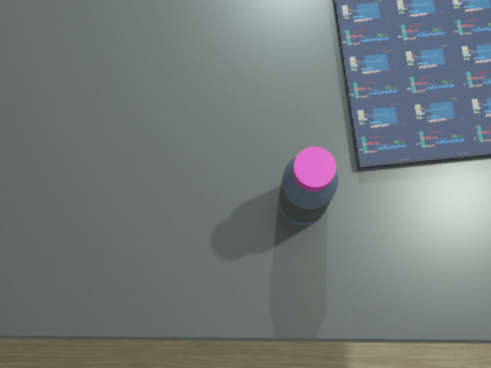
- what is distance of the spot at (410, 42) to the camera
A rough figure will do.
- Roughly 66 cm
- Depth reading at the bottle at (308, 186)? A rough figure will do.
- Roughly 53 cm
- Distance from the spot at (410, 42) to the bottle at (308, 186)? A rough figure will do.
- Roughly 21 cm
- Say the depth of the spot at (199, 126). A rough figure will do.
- Roughly 65 cm
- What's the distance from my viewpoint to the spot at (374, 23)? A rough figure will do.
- Roughly 66 cm
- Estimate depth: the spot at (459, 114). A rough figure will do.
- Roughly 64 cm
